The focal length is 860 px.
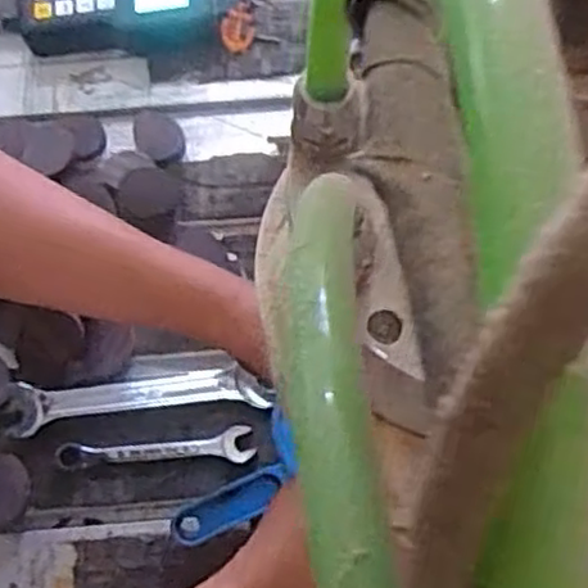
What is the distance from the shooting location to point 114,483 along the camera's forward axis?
579 mm

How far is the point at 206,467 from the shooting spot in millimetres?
579

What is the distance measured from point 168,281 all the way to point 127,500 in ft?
0.64

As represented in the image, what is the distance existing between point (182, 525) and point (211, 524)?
1.9 cm

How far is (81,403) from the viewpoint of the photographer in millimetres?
587

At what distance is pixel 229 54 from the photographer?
681 mm

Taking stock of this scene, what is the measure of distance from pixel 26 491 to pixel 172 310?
0.21 meters

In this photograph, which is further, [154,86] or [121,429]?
[154,86]

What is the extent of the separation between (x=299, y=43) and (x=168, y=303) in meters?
0.31

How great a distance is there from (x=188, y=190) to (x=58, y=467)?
21.9 centimetres

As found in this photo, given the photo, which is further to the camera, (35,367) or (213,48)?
(213,48)

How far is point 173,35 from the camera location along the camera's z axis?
2.223 ft

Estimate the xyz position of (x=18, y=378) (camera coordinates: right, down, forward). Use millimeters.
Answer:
(-189, 58, 596)

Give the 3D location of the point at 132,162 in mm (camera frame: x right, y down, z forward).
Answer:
(-119, -97, 642)

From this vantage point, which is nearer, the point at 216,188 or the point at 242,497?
the point at 242,497

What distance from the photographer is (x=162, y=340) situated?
60.8 centimetres

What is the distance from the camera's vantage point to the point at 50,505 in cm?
57.6

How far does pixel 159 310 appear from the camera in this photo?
0.45m

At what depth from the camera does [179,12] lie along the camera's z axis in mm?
669

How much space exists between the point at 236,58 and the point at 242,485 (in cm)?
33.1

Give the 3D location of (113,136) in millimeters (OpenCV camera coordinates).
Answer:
(-138, -120, 667)
